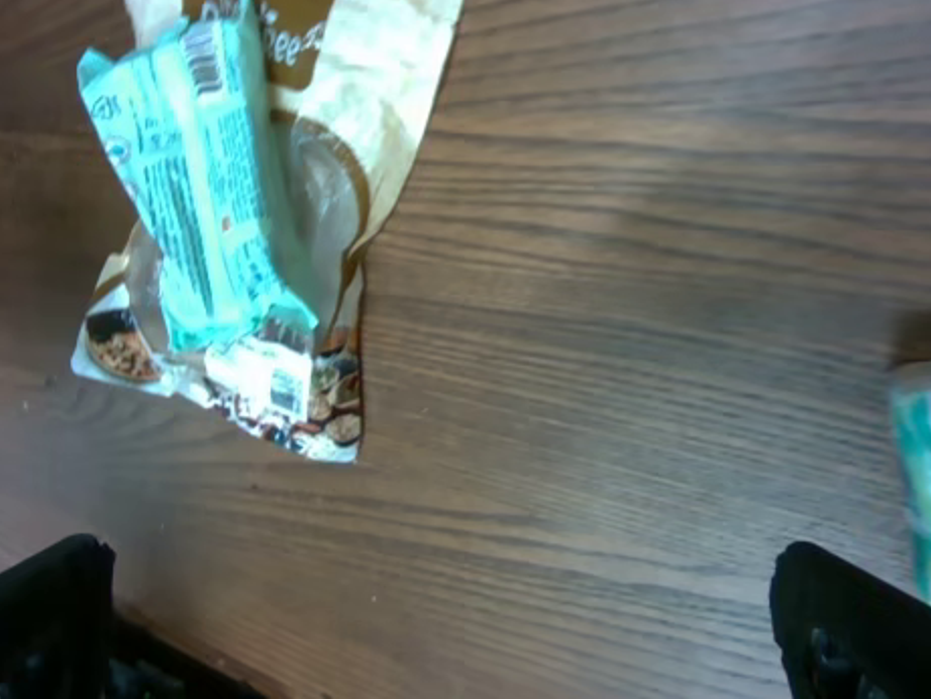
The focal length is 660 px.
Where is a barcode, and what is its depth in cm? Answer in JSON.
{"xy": [196, 41], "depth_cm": 23.7}
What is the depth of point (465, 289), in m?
0.262
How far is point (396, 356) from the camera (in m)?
0.290
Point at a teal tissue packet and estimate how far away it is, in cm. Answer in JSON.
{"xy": [174, 100], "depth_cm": 24.3}
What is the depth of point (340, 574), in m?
0.356
